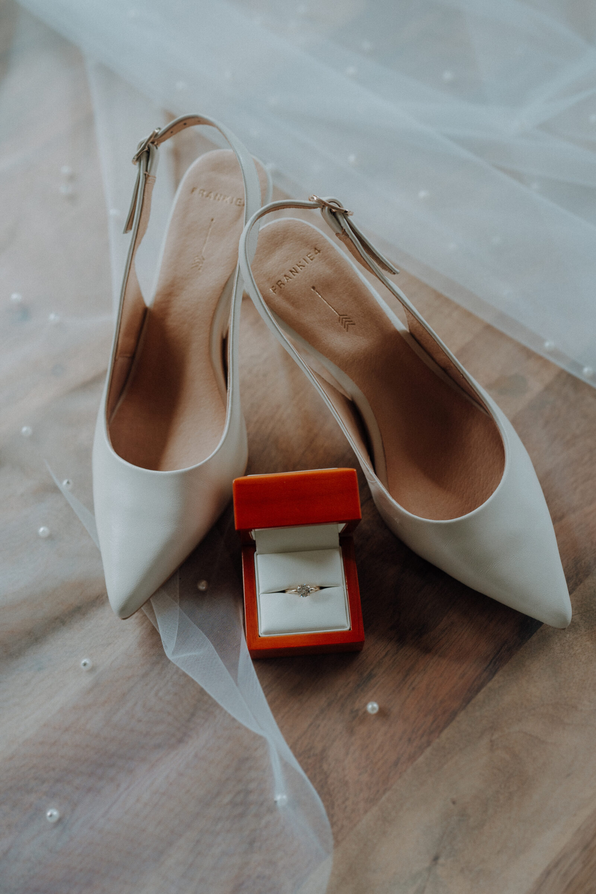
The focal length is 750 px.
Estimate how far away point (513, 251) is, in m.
0.448
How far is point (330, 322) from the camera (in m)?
0.424
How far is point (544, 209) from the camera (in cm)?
44.6
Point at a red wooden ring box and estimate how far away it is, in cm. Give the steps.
Location: (294, 513)
Opposite edges: (296, 472), (305, 653)
Apparent size = sqrt((305 - 296)**2 + (653 - 472)**2) = 181 px
Real size ~ 8.3 cm
Distance from the camera = focal length * real size / apparent size = 750 * 8.3 / 181 = 34.4 cm
